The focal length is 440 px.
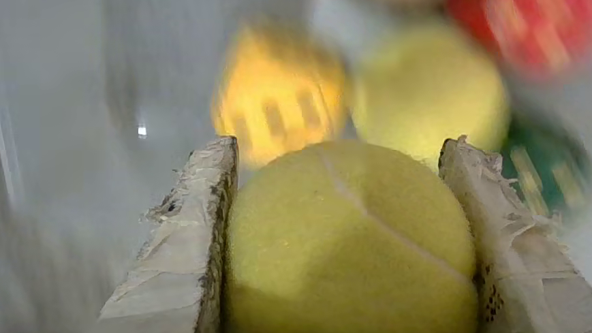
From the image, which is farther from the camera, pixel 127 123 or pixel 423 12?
pixel 127 123

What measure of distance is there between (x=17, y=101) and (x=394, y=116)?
20.1 cm

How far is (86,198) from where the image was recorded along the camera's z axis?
0.27 metres

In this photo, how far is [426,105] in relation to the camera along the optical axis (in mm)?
169

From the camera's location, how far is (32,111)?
24.1 centimetres

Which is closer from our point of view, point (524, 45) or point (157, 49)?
point (524, 45)

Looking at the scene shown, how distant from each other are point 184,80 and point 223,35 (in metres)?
0.03

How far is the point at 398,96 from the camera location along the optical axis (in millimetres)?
173

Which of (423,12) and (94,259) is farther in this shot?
(94,259)

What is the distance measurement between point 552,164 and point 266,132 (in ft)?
0.41

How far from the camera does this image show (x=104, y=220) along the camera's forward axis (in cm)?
27.7

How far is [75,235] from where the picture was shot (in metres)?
0.28

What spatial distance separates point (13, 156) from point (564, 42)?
0.931 feet

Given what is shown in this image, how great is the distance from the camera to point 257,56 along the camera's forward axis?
17.6 cm

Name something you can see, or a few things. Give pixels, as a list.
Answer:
- tennis ball (350, 266)

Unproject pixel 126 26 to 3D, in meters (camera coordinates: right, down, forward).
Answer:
(-0.082, -0.068, 0.215)

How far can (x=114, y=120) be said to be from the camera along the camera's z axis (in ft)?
0.79

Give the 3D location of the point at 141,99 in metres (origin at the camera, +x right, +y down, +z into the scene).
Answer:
(-0.082, -0.035, 0.233)
